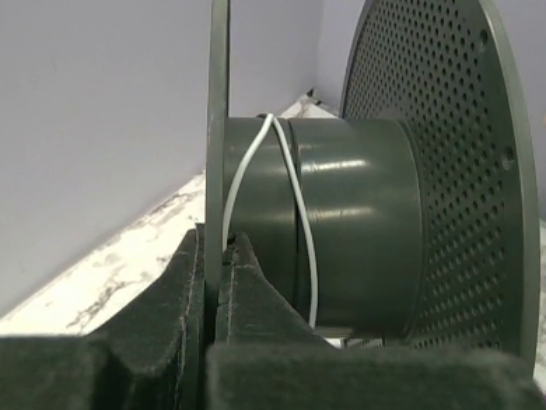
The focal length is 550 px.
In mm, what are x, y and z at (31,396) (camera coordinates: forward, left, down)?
(32, 14, 11)

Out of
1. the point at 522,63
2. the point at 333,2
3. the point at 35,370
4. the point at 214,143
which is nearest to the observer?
the point at 35,370

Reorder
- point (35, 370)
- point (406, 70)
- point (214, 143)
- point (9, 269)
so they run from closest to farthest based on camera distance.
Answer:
1. point (35, 370)
2. point (214, 143)
3. point (406, 70)
4. point (9, 269)

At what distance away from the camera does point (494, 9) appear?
0.417ft

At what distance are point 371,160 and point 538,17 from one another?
29.55 inches

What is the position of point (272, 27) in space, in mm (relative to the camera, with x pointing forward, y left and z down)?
(914, 2, -301)

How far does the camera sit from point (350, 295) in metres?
0.168

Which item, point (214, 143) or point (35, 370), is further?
point (214, 143)

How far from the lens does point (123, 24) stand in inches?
26.18

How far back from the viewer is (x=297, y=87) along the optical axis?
1092mm

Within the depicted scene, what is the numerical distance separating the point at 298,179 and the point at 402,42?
0.060 meters

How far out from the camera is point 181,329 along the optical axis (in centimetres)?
8.3

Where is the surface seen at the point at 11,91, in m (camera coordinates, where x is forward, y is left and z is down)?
(0.593, 0.294, -0.127)

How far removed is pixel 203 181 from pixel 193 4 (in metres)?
0.321

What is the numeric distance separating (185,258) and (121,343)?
0.044 m

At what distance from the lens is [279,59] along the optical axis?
987mm

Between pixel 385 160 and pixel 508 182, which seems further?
pixel 385 160

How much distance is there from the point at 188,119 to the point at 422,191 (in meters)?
0.744

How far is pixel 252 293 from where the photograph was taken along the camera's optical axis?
0.099 metres

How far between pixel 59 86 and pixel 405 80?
56.4 centimetres

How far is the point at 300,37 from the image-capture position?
1002 mm

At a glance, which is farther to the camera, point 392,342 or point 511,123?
point 392,342

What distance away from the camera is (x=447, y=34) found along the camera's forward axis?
0.477ft
